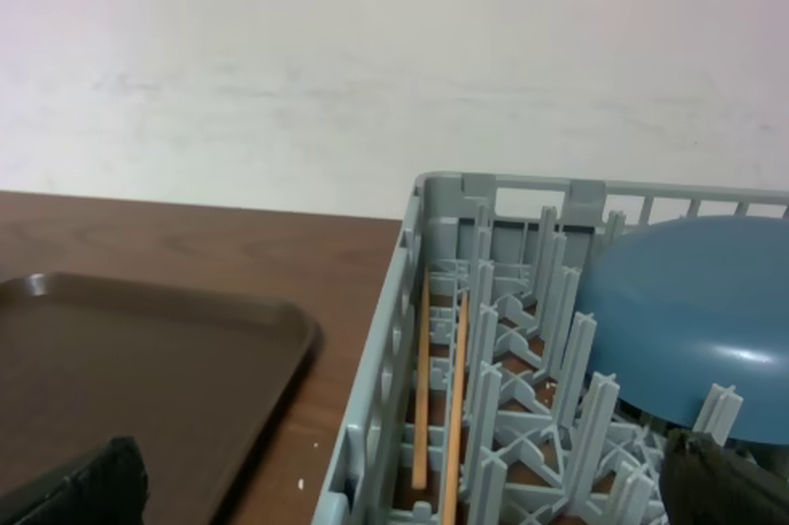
My fingers vs the blue bowl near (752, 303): how far apart, left to right, in inches? Round it. -> right 8 inches
How far forward of the tool tip is the blue bowl, along the tool axis, in inches? Round it. -> 7 inches
